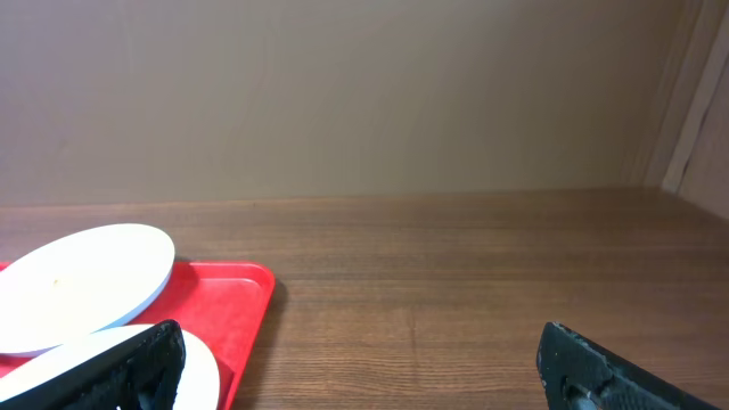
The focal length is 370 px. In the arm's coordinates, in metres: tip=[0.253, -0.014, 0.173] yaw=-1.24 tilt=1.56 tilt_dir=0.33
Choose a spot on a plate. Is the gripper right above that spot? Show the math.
Plate: pixel (89, 279)
Where the gripper would land: below the image
Offset right in the image ~ -0.313 m
Offset up in the image ~ 0.266 m
Image right, in the arm's axes = (cos(yaw), sin(yaw)) = (cos(-1.24), sin(-1.24)) = (0.325, -0.946)
Image up, in the arm's axes = (-sin(yaw), cos(yaw)) = (0.946, 0.325)
Move = offset right * image right + offset up * image up = -0.313 * (0.325, -0.946) + 0.266 * (0.946, 0.325) = (0.150, 0.383) m
Goal = tip + move = (0.253, -0.014) + (0.150, 0.383) = (0.403, 0.369) m
Distance to move = sqrt(0.150**2 + 0.383**2) = 0.411 m
Lined up (within 0.02 m)? 0.411 >= 0.02, so no
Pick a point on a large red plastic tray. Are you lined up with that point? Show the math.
Large red plastic tray: pixel (213, 297)
Where the gripper would land: below the image
Offset right in the image ~ -0.162 m
Offset up in the image ~ 0.242 m
Image right, in the arm's axes = (cos(yaw), sin(yaw)) = (cos(-1.24), sin(-1.24)) = (0.325, -0.946)
Image up, in the arm's axes = (-sin(yaw), cos(yaw)) = (0.946, 0.325)
Move = offset right * image right + offset up * image up = -0.162 * (0.325, -0.946) + 0.242 * (0.946, 0.325) = (0.176, 0.232) m
Goal = tip + move = (0.253, -0.014) + (0.176, 0.232) = (0.429, 0.218) m
Distance to move = sqrt(0.176**2 + 0.232**2) = 0.291 m
Lined up (within 0.02 m)? 0.291 >= 0.02, so no
